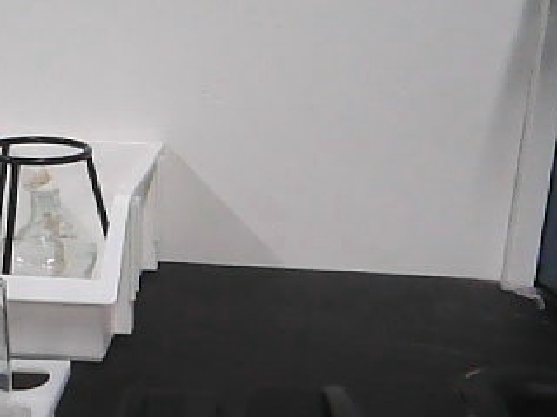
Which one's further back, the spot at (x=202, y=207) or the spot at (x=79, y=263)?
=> the spot at (x=202, y=207)
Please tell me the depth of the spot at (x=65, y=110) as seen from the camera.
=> 75.3 cm
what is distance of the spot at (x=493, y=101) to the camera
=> 75.6 cm
